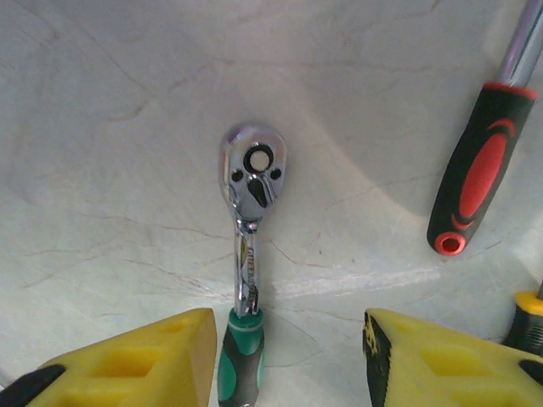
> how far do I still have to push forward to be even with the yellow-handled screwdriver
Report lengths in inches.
1.5 inches
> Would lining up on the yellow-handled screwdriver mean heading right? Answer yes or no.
Yes
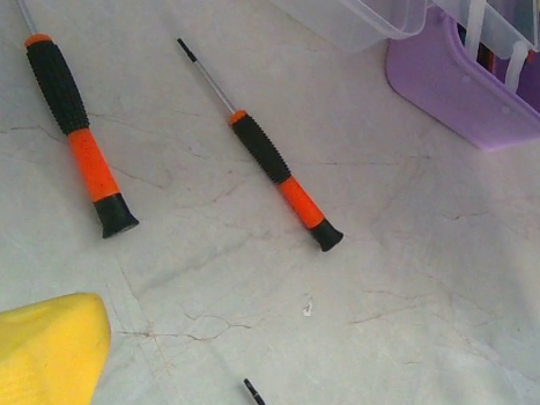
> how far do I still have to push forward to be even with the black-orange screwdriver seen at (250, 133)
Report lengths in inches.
6.4 inches
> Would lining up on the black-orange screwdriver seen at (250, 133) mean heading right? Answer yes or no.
No
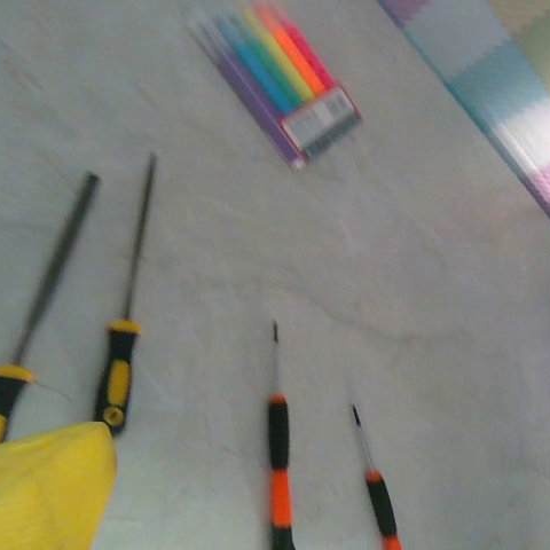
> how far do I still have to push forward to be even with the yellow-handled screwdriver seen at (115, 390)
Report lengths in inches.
4.5 inches
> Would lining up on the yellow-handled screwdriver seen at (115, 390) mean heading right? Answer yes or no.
No
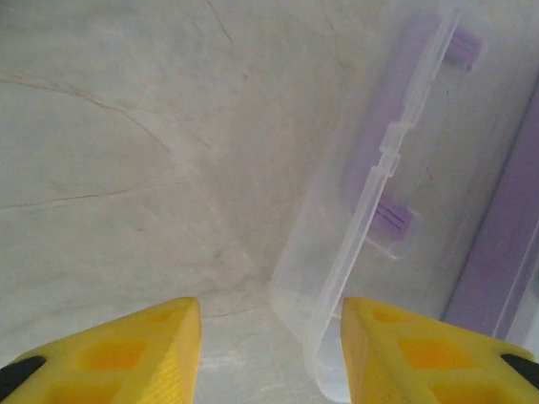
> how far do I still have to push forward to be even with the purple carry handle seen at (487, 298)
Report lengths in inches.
4.7 inches
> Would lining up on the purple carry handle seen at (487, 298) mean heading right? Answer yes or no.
Yes
